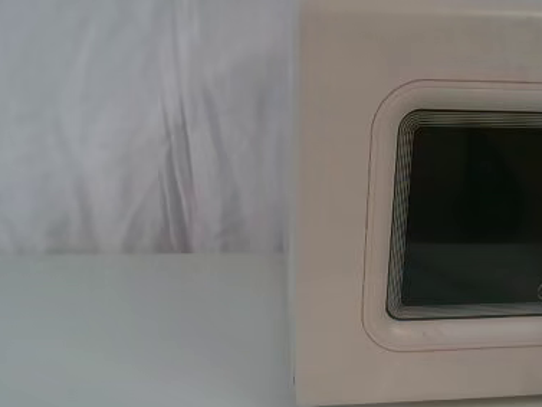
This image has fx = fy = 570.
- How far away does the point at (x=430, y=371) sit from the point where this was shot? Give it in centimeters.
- about 33.9 cm
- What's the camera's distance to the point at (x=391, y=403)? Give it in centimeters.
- about 36.9 cm
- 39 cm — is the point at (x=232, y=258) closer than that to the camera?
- no
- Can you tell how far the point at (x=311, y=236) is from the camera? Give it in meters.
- about 0.308 m
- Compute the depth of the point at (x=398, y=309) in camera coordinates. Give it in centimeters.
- about 33.0 cm
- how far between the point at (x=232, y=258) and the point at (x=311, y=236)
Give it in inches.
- about 13.1 in
